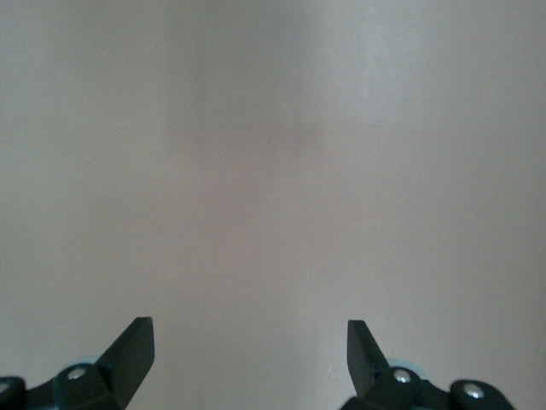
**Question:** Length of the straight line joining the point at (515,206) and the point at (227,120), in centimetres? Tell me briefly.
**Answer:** Roughly 31.2 cm in a straight line.

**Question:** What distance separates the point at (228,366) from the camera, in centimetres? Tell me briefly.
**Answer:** I'd estimate 37.1 cm.

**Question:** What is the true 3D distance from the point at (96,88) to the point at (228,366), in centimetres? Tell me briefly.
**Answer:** I get 35.5 cm.

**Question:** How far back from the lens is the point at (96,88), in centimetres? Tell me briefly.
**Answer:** The depth is 38.2 cm.

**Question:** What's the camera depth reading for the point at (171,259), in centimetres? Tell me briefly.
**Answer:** Roughly 37.6 cm.

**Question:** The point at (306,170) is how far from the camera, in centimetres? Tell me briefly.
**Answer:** The point at (306,170) sits about 35.5 cm away.

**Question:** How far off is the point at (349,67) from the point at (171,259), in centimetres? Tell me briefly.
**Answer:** It comes to 28.7 cm.

